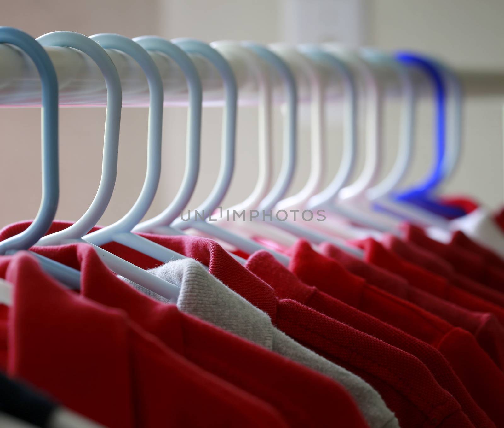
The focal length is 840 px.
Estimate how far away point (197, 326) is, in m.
0.311
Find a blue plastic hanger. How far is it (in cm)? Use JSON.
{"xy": [439, 162], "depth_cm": 59.7}
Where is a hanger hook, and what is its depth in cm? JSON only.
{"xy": [151, 136], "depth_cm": 38.0}
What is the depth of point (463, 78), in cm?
58.0
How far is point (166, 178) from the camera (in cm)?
77.1
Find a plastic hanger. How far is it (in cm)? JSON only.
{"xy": [105, 168], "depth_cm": 35.6}
